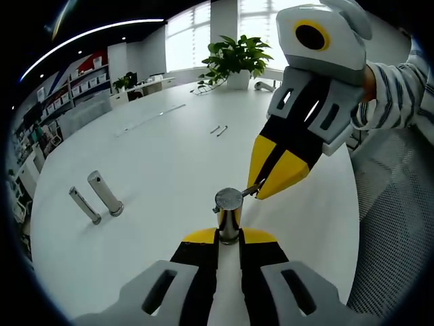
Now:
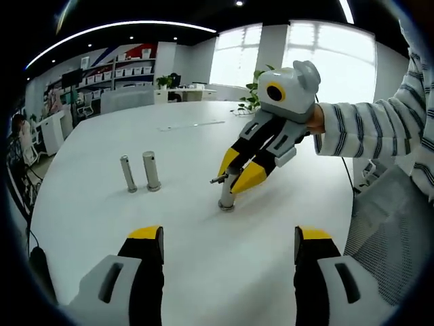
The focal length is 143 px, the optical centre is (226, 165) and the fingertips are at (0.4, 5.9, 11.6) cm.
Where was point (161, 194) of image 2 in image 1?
[125, 217]
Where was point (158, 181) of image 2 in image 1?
[117, 202]
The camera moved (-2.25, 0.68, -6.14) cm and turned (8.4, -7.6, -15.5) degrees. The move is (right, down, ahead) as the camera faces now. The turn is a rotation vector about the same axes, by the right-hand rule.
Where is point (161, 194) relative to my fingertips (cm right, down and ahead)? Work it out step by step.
In image 1: (125, 217)
Lens distortion: too large to triangulate
Estimated depth ≈ 21.4 cm
Right of the camera ≈ -10.7 cm
Down from the camera ≈ 4.7 cm
From the fingertips = (right, down, depth) - fingertips = (-10.7, 4.7, 21.4) - (0.4, 5.9, 11.6) = (-11.1, -1.2, 9.8) cm
Between the fingers? no
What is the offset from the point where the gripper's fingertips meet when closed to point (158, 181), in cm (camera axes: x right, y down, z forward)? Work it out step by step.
In image 1: (117, 202)
Lens distortion: too large to triangulate
Estimated depth ≈ 21.9 cm
Right of the camera ≈ -11.5 cm
Down from the camera ≈ 2.7 cm
From the fingertips = (right, down, depth) - fingertips = (-11.5, 2.7, 21.9) - (0.4, 5.9, 11.6) = (-11.9, -3.2, 10.3) cm
Between the fingers? no
